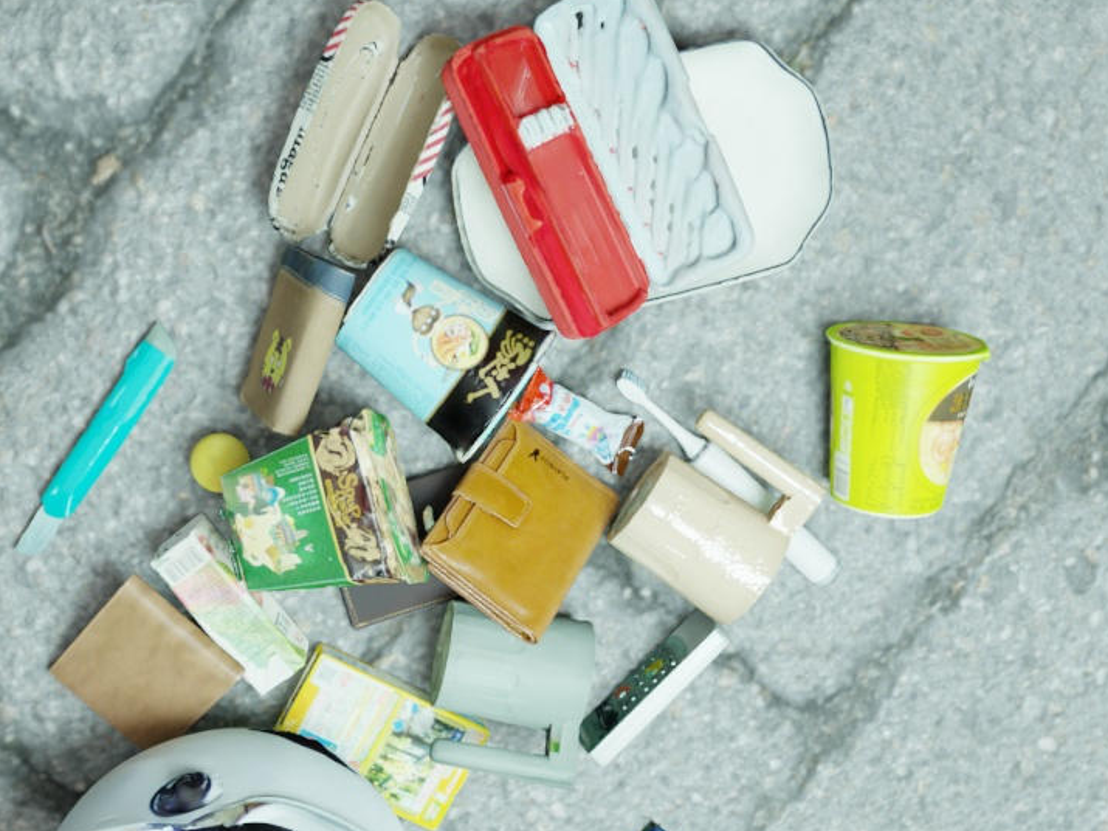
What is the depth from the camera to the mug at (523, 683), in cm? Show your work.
Opposite edges: (555, 616), (526, 780)
Real span across the view ~ 11.7 cm
Apparent span = sqrt((555 - 526)**2 + (780 - 616)**2) = 167 px
Focal length ~ 1420 px
Distance from the camera = focal length * real span / apparent span = 1420 * 11.7 / 167 = 99.5 cm
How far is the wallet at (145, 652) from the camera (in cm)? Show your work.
Opposite edges: (89, 620), (201, 718)
Real span across the view ~ 10.2 cm
Apparent span = sqrt((201 - 89)**2 + (718 - 620)**2) = 149 px
Distance from the camera = focal length * real span / apparent span = 1420 * 10.2 / 149 = 97.2 cm
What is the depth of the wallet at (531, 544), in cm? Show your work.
Opposite edges: (564, 453), (469, 603)
Real span across the view ~ 12.3 cm
Apparent span = sqrt((564 - 469)**2 + (603 - 453)**2) = 178 px
Distance from the camera = focal length * real span / apparent span = 1420 * 12.3 / 178 = 98.1 cm
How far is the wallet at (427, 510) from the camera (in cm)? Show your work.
Opposite edges: (459, 463), (360, 629)
Real span across the view ~ 13.8 cm
Apparent span = sqrt((459 - 360)**2 + (629 - 463)**2) = 193 px
Distance from the camera = focal length * real span / apparent span = 1420 * 13.8 / 193 = 101.5 cm
